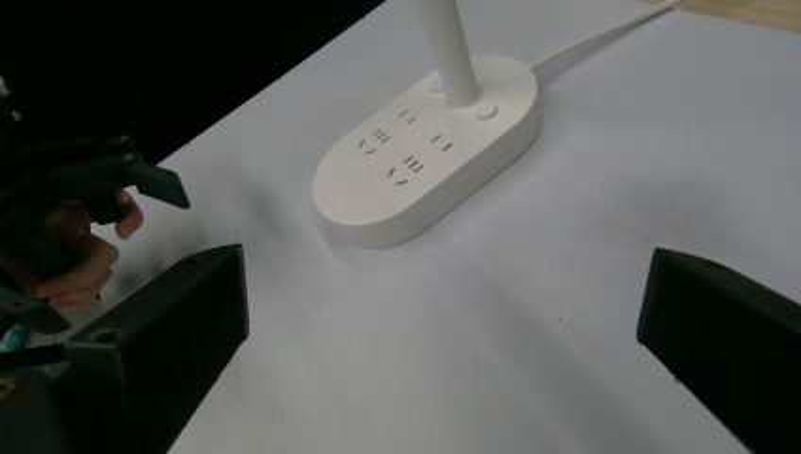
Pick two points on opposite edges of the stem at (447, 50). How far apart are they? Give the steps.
Actual size: about 2.1 cm
Endpoints: (434, 55), (466, 44)
Apparent size = sqrt((466 - 434)^2 + (55 - 44)^2) = 34 px
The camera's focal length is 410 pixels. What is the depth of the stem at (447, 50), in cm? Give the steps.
Depth = focal length * actual size / apparent size = 410 * 2.1 / 34 = 25.3 cm
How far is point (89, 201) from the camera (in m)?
0.274
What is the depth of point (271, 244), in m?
0.323
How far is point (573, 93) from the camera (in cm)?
30.0
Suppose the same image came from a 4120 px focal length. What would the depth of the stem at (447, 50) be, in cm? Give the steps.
Depth = focal length * actual size / apparent size = 4120 * 2.1 / 34 = 254.5 cm
